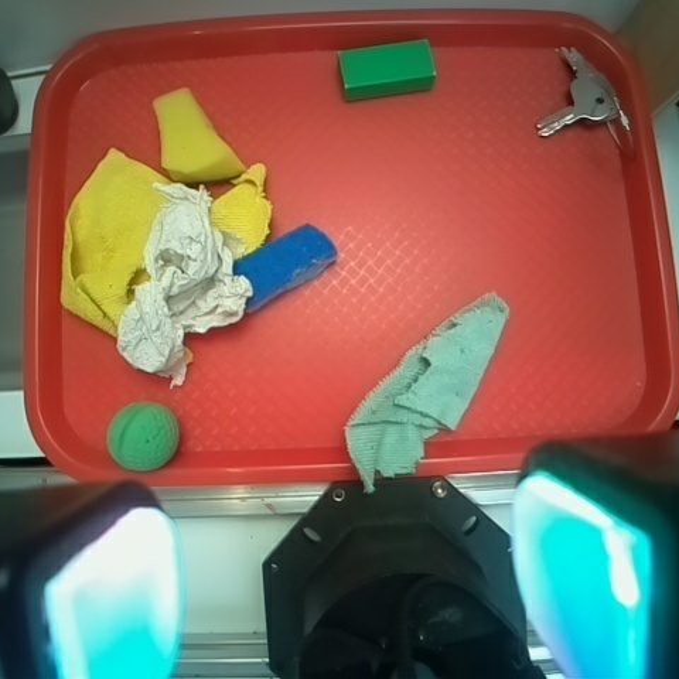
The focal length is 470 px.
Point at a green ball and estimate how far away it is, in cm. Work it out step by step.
Position in the image: (142, 434)
Edge pixels: (108, 437), (178, 437)
Apparent span = 178 − 108 = 70 px
Actual span ≈ 4.1 cm
Distance = focal length × actual span / apparent span = 470 × 4.1 / 70 = 27.5 cm
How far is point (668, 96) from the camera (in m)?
0.293
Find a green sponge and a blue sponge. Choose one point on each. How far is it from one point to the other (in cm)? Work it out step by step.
Green sponge: pixel (386, 68), depth ≈ 31.0 cm
Blue sponge: pixel (286, 260), depth ≈ 29.6 cm
Difference across the image ≈ 15.0 cm
Depth difference = 31.0 − 29.6 = 1.4 cm
Total distance = √(difference across the image² + depth difference²) = √(15.0² + 1.4²) = 15.1 cm
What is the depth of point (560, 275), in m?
0.315
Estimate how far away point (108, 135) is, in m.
0.313
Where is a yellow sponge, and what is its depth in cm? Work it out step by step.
Position in the image: (191, 135)
Edge pixels: (155, 99), (214, 182)
Apparent span = √((214 − 155)² + (182 − 99)²) = 102 px
Actual span ≈ 6.9 cm
Distance = focal length × actual span / apparent span = 470 × 6.9 / 102 = 31.8 cm
